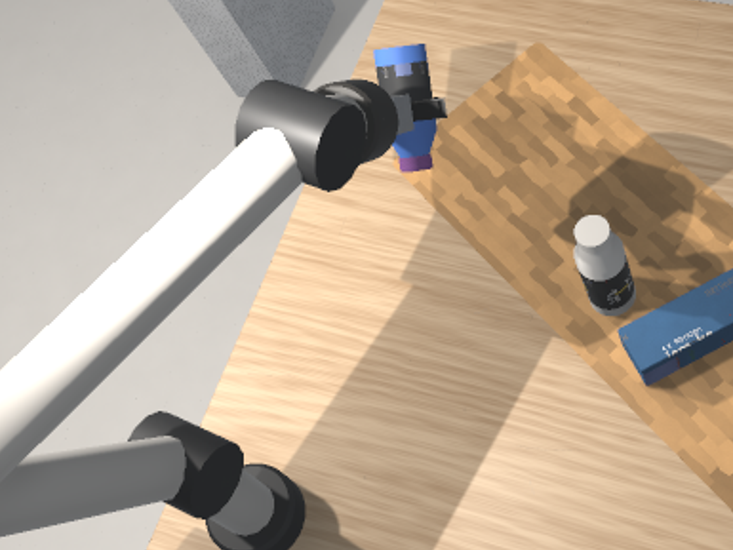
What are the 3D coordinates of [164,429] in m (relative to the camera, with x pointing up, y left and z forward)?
(-0.121, 0.157, 0.988)

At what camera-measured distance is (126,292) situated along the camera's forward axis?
816 mm

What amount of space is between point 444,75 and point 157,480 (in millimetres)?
563

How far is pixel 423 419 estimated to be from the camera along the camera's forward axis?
113.5 centimetres

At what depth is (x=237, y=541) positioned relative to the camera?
3.616 feet

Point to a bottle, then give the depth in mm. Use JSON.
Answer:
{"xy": [604, 267], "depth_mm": 1037}

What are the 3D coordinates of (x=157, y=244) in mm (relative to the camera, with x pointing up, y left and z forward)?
(20, 137, 833)

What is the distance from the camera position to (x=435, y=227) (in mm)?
1219

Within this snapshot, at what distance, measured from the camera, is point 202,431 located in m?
0.991

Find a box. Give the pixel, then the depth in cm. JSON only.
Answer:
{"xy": [726, 307], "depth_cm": 104.7}

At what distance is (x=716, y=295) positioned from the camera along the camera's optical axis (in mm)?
1054

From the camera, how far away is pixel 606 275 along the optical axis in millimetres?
1045

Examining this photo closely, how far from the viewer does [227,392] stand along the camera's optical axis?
3.973ft
